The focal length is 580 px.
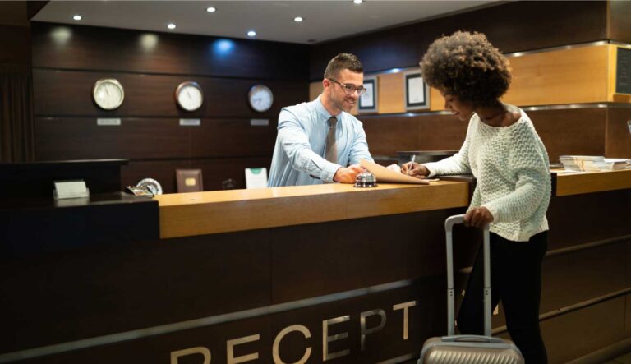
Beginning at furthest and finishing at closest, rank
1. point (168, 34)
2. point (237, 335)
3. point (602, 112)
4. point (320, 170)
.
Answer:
point (168, 34) > point (602, 112) > point (320, 170) > point (237, 335)

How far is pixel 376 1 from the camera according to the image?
5258 mm

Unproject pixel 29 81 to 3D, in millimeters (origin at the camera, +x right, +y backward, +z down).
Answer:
(-3776, -7711, -1322)

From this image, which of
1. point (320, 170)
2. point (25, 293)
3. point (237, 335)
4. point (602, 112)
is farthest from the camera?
point (602, 112)

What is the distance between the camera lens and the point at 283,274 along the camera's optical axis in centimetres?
202

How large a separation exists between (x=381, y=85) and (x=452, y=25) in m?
1.10

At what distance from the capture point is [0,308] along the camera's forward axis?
1.56 m

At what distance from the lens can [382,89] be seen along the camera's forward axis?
21.6 ft

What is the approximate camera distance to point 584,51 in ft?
15.3

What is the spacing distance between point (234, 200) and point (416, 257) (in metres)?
0.88

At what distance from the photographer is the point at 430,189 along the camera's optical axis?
228 cm

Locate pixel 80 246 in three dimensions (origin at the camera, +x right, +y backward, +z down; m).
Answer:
(-0.63, -1.57, 0.17)

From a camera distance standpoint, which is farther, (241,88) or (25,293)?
(241,88)

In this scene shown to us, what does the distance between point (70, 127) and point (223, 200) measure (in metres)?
5.02

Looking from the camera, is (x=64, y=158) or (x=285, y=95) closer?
(x=64, y=158)

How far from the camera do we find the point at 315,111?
309 cm

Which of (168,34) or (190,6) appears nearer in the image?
(190,6)

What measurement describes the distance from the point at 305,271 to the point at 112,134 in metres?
4.96

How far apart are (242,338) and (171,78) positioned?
209 inches

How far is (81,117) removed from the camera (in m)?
6.29

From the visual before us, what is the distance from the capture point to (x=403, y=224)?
7.59ft

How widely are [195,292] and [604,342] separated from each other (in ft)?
8.16

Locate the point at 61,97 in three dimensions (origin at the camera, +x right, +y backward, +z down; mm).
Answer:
(-2688, -6180, -894)
